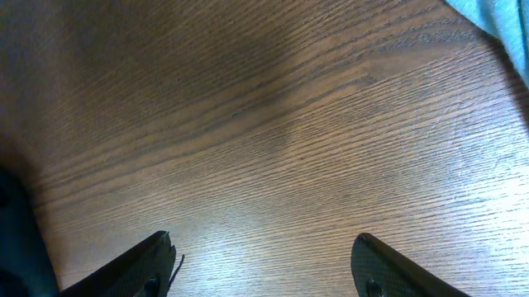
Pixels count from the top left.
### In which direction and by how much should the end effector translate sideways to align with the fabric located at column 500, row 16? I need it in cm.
The lateral shift required before the jaws line up with the fabric located at column 500, row 16 is 8.7 cm right.

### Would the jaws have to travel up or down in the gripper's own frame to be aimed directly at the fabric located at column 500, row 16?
In the gripper's frame, the vertical direction toward the fabric located at column 500, row 16 is up.

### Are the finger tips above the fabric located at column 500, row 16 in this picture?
No.

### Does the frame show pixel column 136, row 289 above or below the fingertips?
In the frame, pixel column 136, row 289 is below the fingertips.

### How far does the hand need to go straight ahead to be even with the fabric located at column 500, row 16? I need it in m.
The gripper's remaining advance to be level with the fabric located at column 500, row 16 is 0.038 m.

